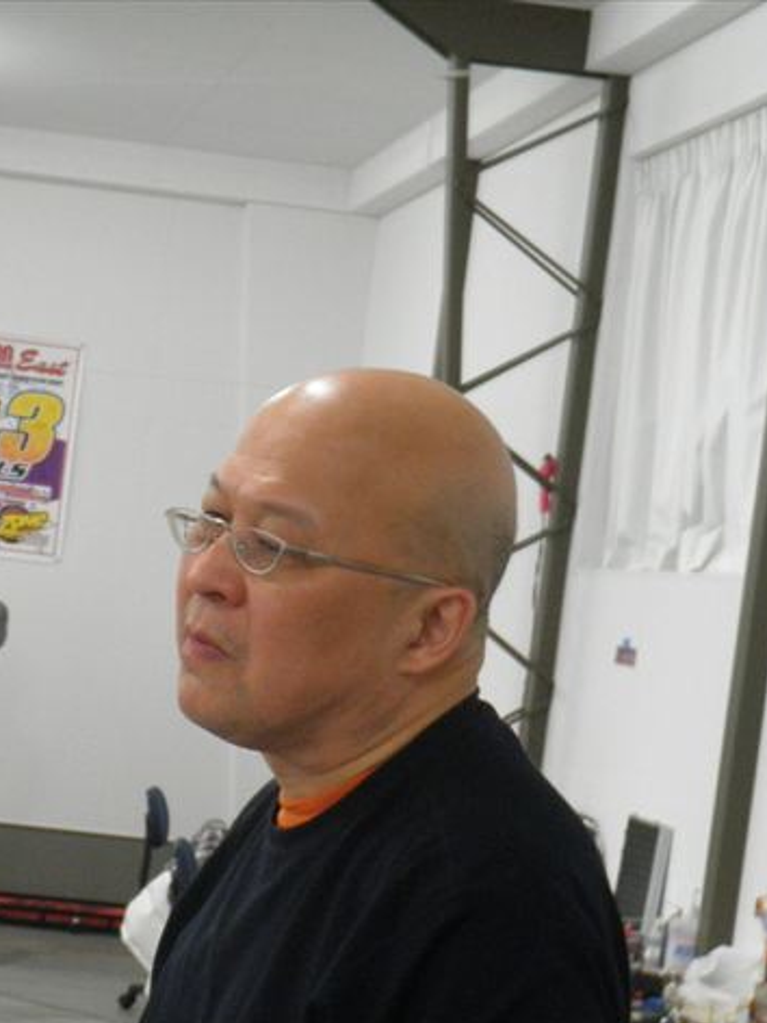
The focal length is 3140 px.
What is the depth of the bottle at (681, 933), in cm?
805.7
